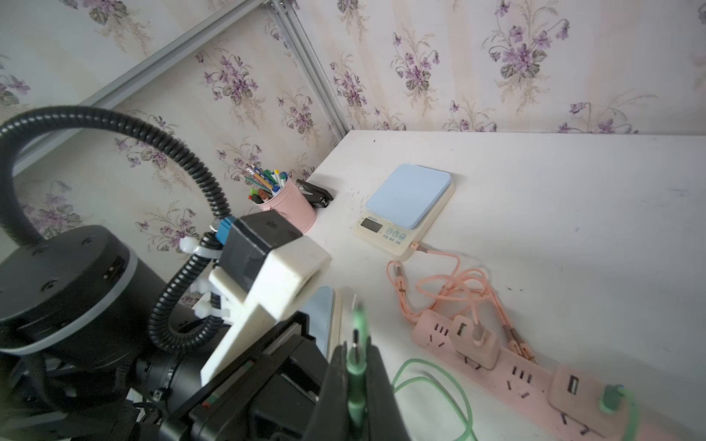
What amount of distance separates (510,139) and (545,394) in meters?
0.40

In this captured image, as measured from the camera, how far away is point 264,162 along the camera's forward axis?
2.348ft

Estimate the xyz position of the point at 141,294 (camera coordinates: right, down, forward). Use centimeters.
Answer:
(-12.2, 4.0, 14.1)

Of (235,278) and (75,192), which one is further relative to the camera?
(75,192)

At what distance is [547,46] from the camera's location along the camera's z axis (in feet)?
1.29

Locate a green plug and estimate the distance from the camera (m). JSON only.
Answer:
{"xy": [358, 366], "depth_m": 0.076}

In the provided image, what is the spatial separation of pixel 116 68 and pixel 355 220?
1.770ft

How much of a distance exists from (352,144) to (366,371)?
711 mm

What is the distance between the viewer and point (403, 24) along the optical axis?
0.51 metres

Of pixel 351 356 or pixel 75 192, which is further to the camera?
pixel 75 192

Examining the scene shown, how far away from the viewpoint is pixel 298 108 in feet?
2.44

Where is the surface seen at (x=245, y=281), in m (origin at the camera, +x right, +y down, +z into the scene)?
(-0.054, 0.029, 0.122)

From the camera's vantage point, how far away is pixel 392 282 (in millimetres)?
388

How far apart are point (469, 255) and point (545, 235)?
100mm

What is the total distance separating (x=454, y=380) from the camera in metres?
0.29

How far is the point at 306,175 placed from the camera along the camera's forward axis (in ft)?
2.69

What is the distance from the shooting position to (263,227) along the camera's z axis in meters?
0.12

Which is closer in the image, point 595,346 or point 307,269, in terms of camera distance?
point 307,269
